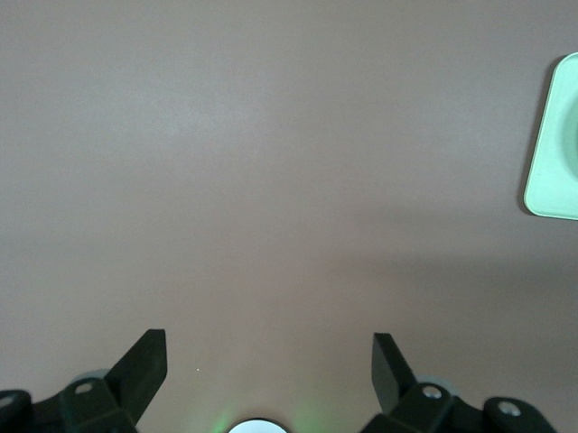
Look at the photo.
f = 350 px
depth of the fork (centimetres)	fork not found
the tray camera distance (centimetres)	58.4
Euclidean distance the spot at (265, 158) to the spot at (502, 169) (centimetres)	40.9
